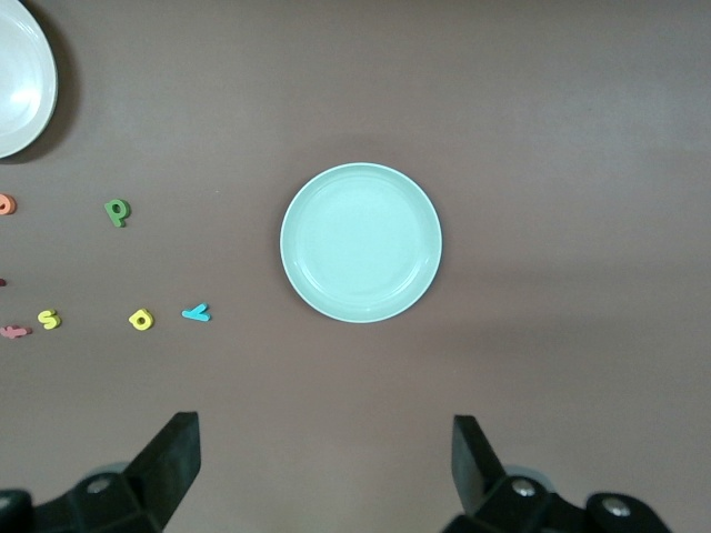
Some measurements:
- Is pixel (x=113, y=96) or is pixel (x=96, y=428) the farther one from the camera?
[A] pixel (x=96, y=428) [B] pixel (x=113, y=96)
- A
- What's the camera's distance to pixel (x=639, y=294)?
[A] 574 mm [B] 844 mm [C] 391 mm
- A
- how far away is pixel (x=582, y=247) from the camera in this shot
[A] 1137 mm [B] 560 mm
- B
